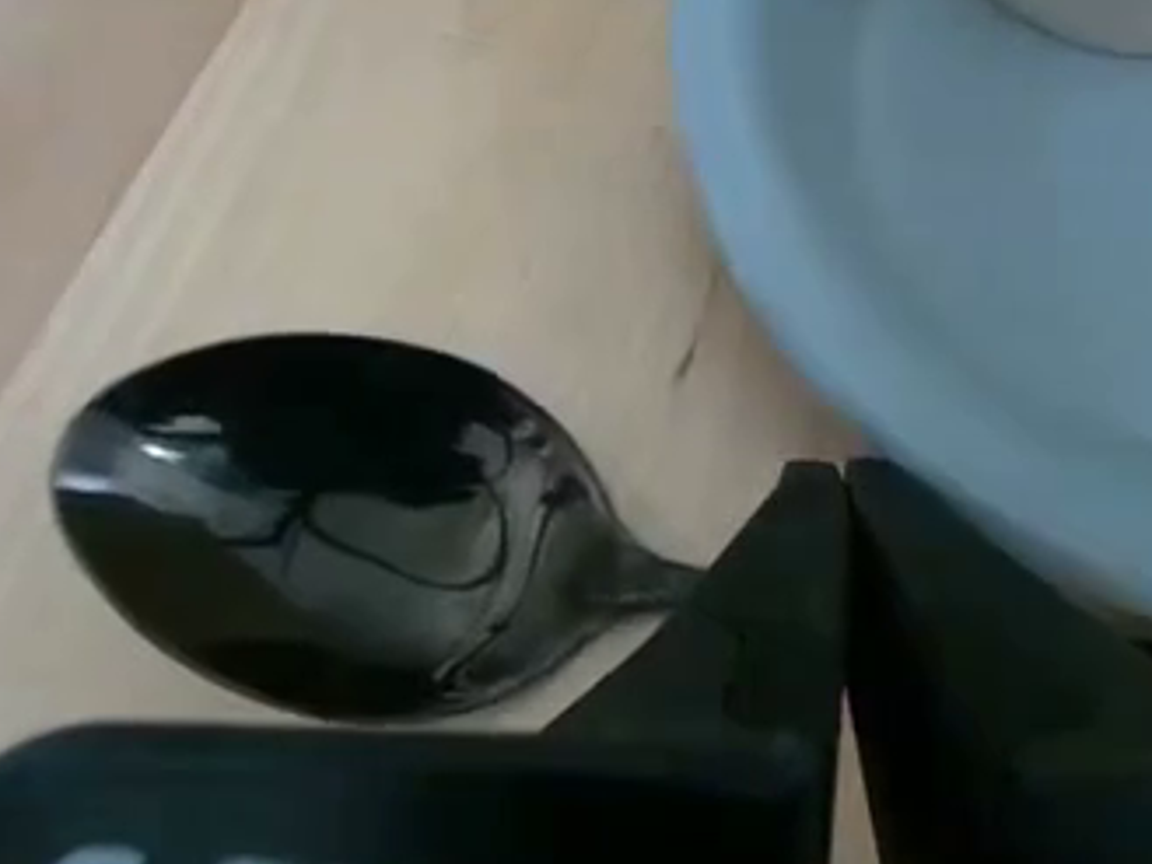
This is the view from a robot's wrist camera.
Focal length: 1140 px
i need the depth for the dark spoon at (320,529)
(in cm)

around 11 centimetres

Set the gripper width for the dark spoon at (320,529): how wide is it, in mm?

around 48 millimetres

